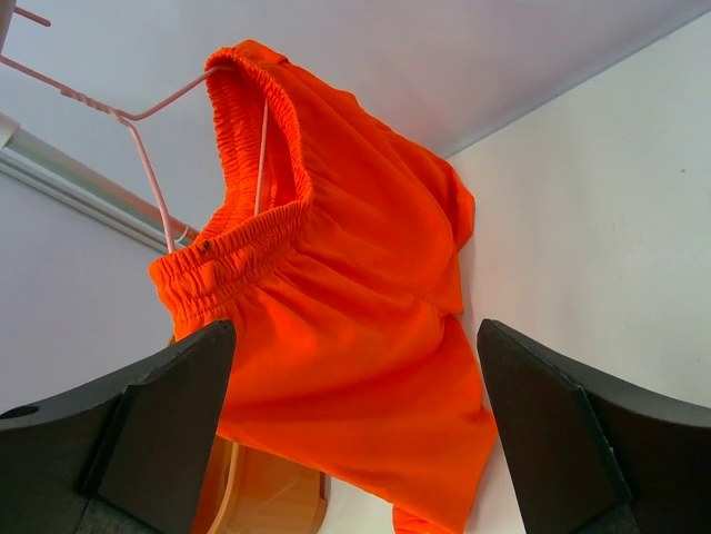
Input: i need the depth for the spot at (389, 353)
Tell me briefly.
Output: The depth is 14.9 in.
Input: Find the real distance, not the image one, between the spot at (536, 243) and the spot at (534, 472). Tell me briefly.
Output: Best guess: 18.6 in.
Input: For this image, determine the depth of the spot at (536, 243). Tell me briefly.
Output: That's 21.0 in.
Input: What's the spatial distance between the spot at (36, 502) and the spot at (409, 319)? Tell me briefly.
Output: It comes to 14.7 in.
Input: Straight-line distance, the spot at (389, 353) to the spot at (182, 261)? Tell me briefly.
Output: Close to 7.4 in.
